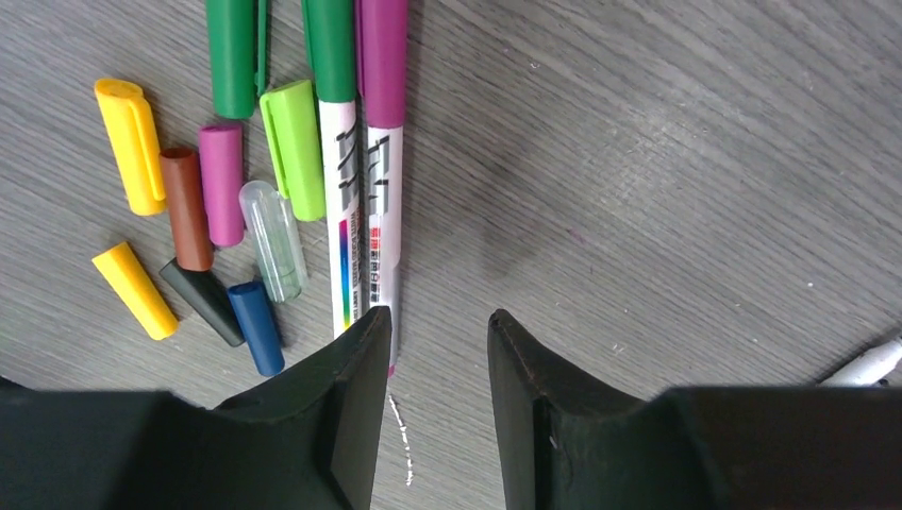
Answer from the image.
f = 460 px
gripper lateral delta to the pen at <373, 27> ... Left 0.014 m
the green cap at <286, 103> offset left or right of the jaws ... Left 0.040 m
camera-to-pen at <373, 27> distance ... 0.112 m
